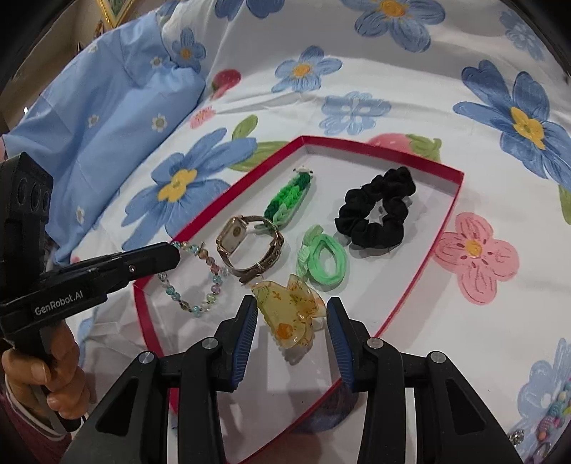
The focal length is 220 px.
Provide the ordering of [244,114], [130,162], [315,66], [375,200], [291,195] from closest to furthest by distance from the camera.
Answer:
[375,200], [291,195], [315,66], [244,114], [130,162]

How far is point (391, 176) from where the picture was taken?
16.3 cm

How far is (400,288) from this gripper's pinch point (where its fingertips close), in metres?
0.077

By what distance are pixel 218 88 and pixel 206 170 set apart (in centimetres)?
35.4

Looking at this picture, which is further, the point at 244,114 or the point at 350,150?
the point at 244,114

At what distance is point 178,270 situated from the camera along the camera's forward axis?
0.223 metres

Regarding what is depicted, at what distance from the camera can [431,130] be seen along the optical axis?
203 mm

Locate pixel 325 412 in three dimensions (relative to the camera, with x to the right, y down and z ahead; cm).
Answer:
(2.1, 10.1, 10.3)

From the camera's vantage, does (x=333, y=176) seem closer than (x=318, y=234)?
No

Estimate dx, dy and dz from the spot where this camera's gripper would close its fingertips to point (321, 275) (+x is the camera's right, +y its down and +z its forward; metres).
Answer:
(0.021, -0.015, 0.025)

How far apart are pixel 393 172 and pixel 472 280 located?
108mm

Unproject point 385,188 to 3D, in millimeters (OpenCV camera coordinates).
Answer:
(78, -47, 165)

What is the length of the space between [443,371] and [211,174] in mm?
339

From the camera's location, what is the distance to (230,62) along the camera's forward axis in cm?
39.5

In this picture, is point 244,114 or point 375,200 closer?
point 375,200

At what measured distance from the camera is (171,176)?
356 mm

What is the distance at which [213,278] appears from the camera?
0.650ft

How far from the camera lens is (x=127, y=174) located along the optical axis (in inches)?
16.90

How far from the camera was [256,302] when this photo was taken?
0.118m

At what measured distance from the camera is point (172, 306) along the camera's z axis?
19.6 cm

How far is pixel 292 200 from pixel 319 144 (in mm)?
106

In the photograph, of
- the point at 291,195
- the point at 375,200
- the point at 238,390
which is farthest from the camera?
the point at 291,195

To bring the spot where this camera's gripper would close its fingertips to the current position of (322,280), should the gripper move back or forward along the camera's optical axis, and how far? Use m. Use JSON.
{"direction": "forward", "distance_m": 0.024}

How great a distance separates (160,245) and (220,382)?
0.396 feet

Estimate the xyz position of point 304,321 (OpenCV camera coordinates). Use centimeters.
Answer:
(0.8, 4.2, 11.6)

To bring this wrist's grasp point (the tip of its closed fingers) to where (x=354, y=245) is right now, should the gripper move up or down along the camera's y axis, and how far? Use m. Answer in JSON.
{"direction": "up", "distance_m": 0.036}

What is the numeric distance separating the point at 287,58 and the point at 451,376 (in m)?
0.534
